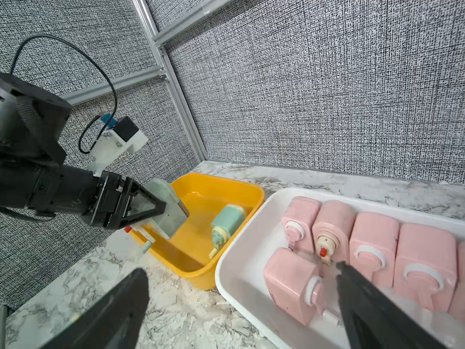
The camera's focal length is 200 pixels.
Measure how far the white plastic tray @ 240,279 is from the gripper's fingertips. About 29.8 cm.
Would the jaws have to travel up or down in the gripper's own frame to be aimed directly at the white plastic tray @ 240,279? Down.
